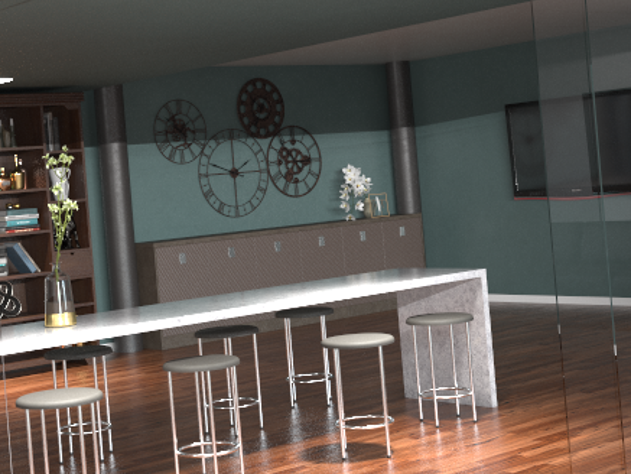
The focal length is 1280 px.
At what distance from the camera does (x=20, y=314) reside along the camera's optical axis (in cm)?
921

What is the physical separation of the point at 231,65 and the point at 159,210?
1446mm

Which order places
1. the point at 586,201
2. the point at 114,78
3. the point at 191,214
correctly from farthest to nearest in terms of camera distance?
the point at 191,214 > the point at 114,78 > the point at 586,201

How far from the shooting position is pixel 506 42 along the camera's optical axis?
10.9 meters

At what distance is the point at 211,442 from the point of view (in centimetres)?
550

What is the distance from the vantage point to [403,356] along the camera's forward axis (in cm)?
705

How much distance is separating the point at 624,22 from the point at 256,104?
21.8ft

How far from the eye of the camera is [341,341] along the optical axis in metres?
5.63

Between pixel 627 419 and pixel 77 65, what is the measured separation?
14.6ft

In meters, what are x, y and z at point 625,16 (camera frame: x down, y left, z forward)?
(-0.78, -1.09, 4.57)

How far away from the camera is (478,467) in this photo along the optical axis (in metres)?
5.36

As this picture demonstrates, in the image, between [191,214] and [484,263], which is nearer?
[191,214]

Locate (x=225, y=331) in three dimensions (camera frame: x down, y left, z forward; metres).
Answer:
(0.46, 0.44, 6.31)

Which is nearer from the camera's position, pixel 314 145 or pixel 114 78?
pixel 114 78

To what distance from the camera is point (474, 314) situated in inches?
262

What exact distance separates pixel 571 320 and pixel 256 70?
701 centimetres

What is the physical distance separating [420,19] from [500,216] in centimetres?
467

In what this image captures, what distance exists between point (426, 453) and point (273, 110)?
19.1 feet

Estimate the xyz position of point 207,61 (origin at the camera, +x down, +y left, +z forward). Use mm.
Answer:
(-1139, 702, 8236)

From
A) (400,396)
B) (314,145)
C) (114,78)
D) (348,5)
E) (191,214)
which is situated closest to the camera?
(348,5)

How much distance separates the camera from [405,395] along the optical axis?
7.07 m

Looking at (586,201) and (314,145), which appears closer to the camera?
(586,201)

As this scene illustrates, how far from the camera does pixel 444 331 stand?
22.3 ft
